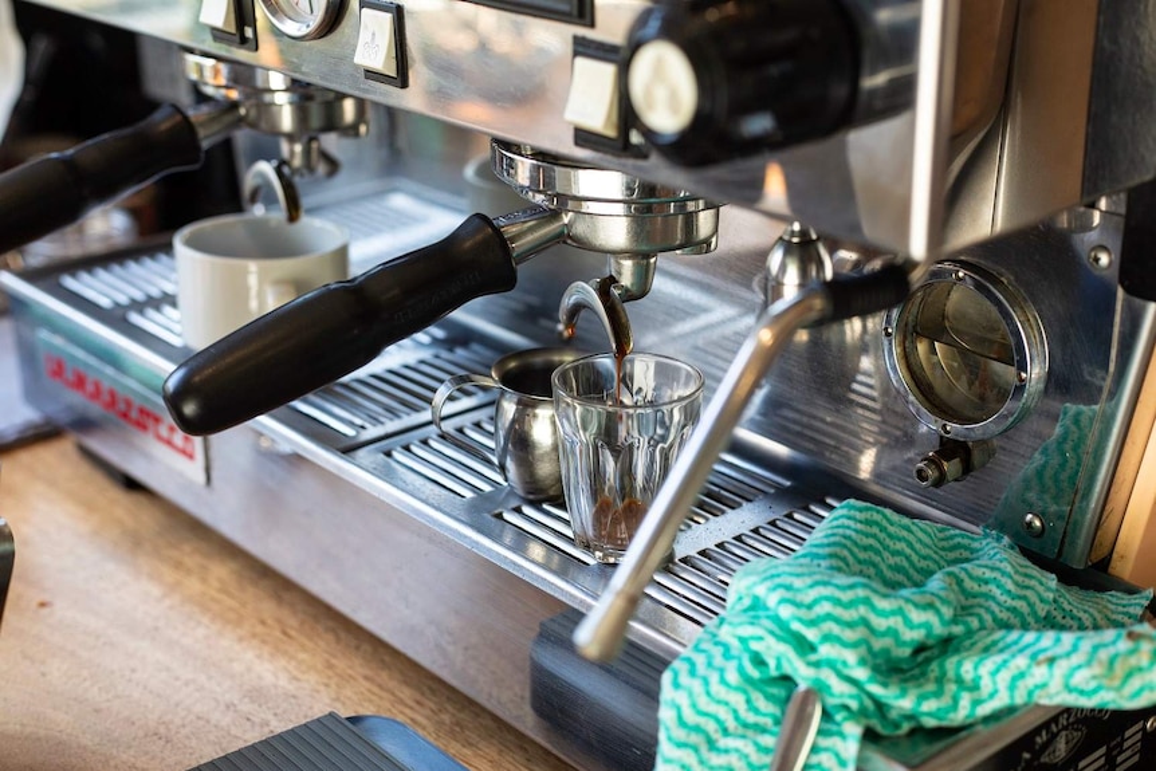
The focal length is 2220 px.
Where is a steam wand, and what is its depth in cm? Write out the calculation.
Location: (718, 436)
Endpoints: (575, 645), (892, 264)
Apparent span = sqrt((892 - 575)**2 + (645 - 264)**2) = 496 px
Physical span ~ 16.3 cm
Depth = focal length * physical span / apparent span = 2220 * 16.3 / 496 = 73.0 cm
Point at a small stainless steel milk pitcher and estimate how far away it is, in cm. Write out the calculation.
Location: (516, 420)
Endpoints: (507, 354), (529, 499)
Apparent span = sqrt((529 - 507)**2 + (499 - 354)**2) = 147 px
Physical span ~ 6.1 cm
Depth = focal length * physical span / apparent span = 2220 * 6.1 / 147 = 92.1 cm
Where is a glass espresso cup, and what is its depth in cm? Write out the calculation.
Location: (620, 441)
Endpoints: (590, 551), (644, 353)
Apparent span = sqrt((644 - 590)**2 + (551 - 353)**2) = 205 px
Physical span ~ 8.1 cm
Depth = focal length * physical span / apparent span = 2220 * 8.1 / 205 = 87.7 cm
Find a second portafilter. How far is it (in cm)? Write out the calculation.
Location: (437, 283)
Endpoints: (168, 400), (715, 203)
Apparent span = sqrt((715 - 168)**2 + (400 - 203)**2) = 581 px
Physical span ~ 21.5 cm
Depth = focal length * physical span / apparent span = 2220 * 21.5 / 581 = 82.2 cm
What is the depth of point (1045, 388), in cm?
83.8
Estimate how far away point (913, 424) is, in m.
0.888
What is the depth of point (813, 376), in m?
0.929
